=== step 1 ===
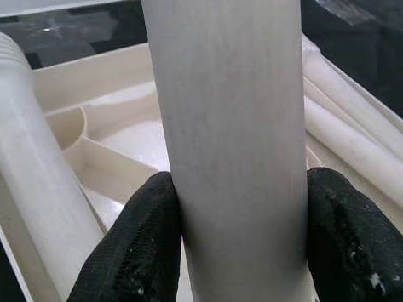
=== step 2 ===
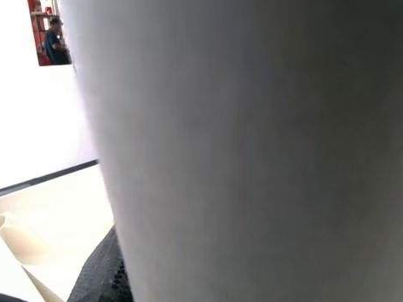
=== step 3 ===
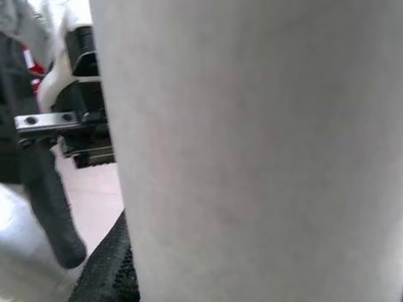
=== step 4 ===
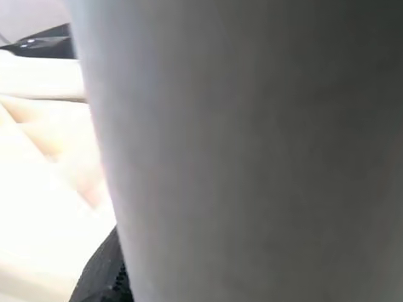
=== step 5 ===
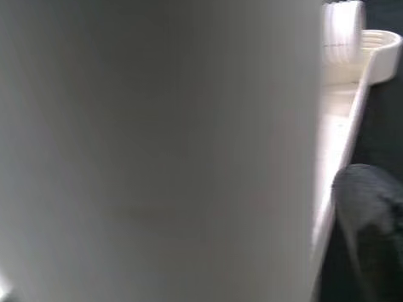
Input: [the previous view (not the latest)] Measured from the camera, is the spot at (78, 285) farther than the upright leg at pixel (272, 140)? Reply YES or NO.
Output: YES.
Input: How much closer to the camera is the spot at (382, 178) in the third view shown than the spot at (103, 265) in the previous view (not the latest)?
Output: 2.2 cm.
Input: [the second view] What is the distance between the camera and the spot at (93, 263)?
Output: 7.1 cm.
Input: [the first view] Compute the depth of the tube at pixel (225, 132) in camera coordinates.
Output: 7.3 cm.
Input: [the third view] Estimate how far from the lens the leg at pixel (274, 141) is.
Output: 4.3 cm.
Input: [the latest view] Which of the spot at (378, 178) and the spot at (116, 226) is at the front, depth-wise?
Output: The spot at (116, 226).
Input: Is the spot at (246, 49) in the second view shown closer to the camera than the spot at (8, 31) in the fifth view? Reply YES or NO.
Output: YES.
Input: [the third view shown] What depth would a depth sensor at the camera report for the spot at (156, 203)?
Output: 5.2 cm.
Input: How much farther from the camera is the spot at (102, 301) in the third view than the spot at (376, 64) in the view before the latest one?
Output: 2.3 cm.
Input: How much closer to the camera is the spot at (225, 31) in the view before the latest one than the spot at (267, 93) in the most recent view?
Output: 2.6 cm.
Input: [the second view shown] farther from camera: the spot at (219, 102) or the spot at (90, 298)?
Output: The spot at (90, 298).
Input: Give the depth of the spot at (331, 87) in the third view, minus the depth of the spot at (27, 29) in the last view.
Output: -2.6 cm.
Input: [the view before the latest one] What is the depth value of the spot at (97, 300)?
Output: 6.1 cm.
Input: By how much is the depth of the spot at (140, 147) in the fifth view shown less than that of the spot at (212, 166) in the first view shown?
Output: 2.3 cm.
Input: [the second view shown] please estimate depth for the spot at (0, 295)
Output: 20.4 cm.
